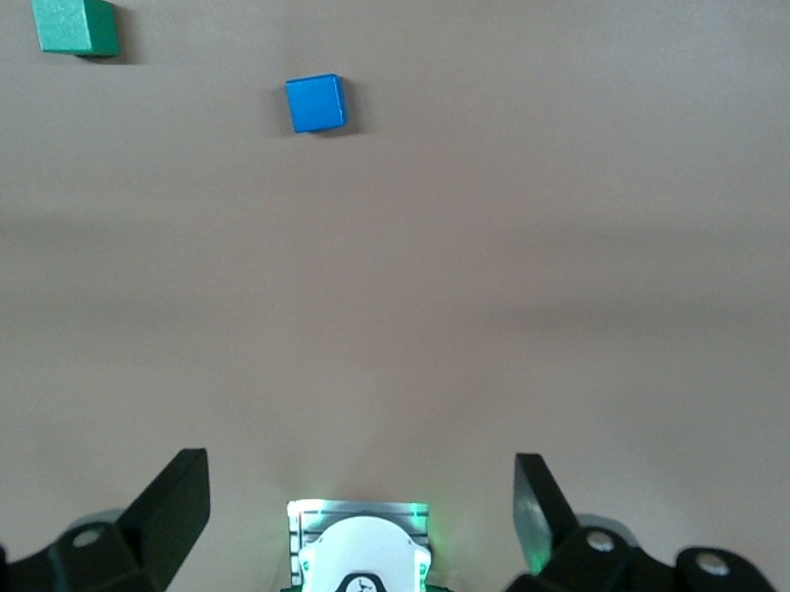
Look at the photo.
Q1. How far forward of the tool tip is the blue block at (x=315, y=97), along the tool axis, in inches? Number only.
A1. 14.4

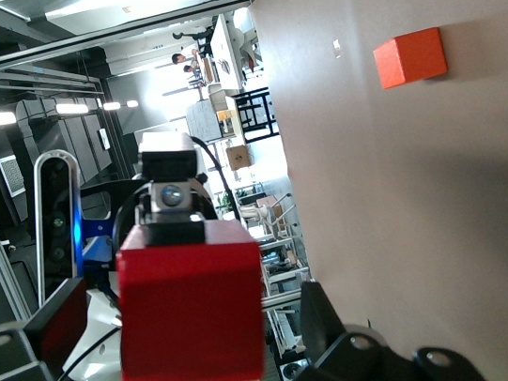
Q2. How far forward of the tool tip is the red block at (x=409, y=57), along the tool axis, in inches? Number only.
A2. 8.5

